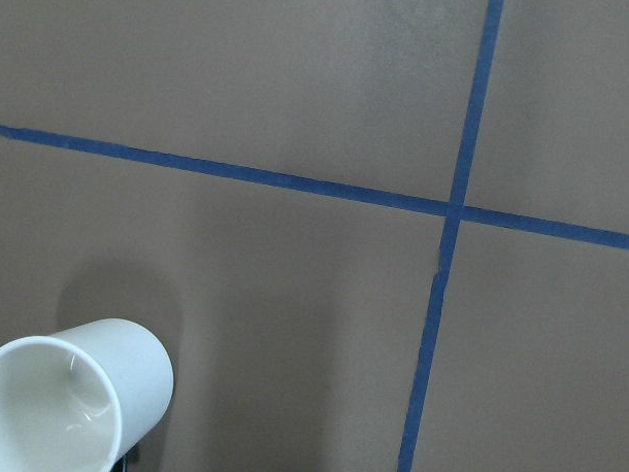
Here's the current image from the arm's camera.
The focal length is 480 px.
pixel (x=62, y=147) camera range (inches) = 14.1
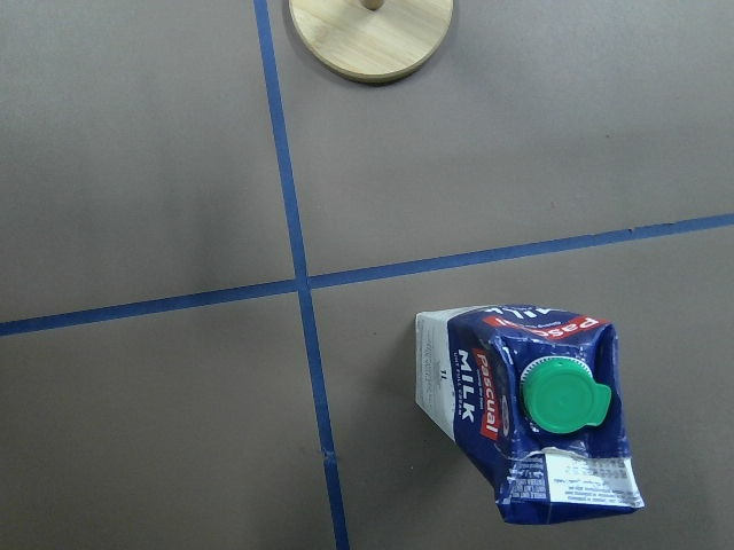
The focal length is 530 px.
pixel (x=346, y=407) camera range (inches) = 16.0
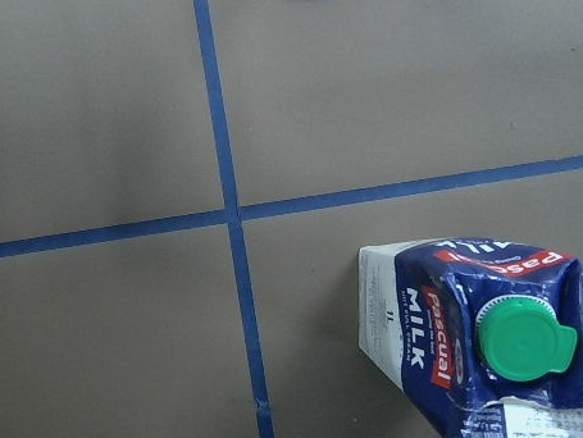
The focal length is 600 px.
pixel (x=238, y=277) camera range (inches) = 16.0
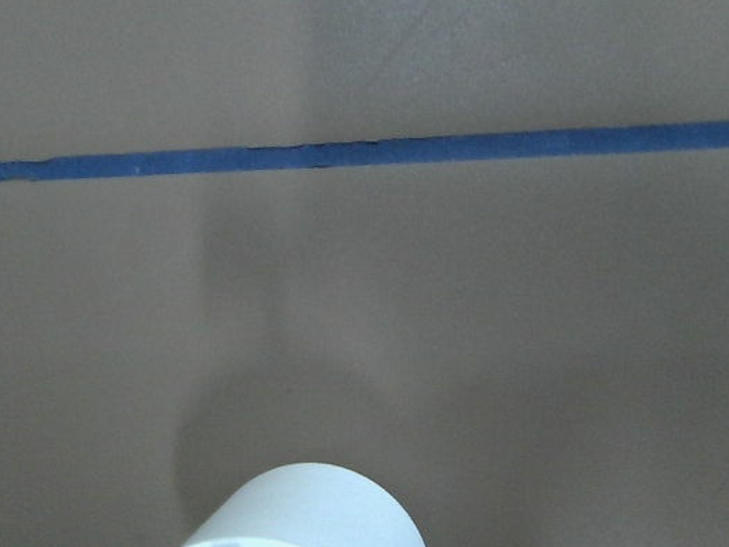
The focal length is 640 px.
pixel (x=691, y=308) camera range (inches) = 9.3
